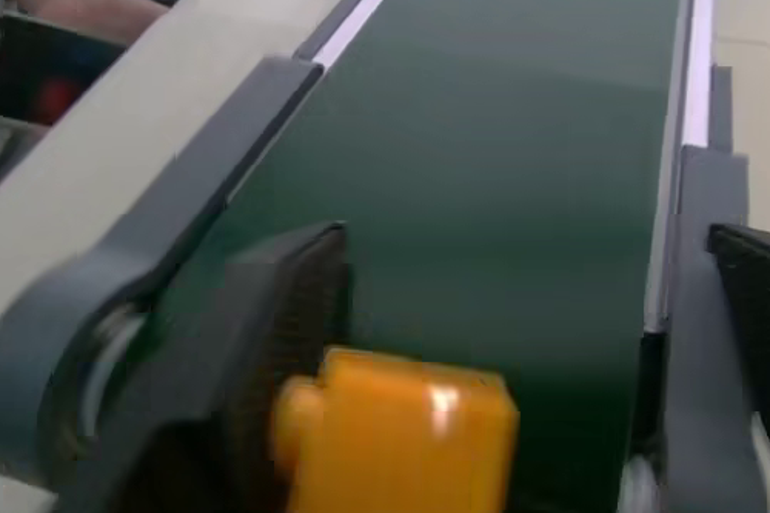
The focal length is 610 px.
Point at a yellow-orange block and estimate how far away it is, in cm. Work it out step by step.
Location: (388, 444)
Edge pixels: (273, 450), (506, 488)
Span in pixels = √((506 - 273)² + (488 - 450)²) = 236 px
Actual span ≈ 2.7 cm
Distance from the camera = focal length × actual span / span in pixels = 610 × 2.7 / 236 = 7.0 cm
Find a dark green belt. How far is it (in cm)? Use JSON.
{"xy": [518, 128], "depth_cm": 13.2}
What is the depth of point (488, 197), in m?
0.118
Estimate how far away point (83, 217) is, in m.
0.191
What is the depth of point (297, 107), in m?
0.133
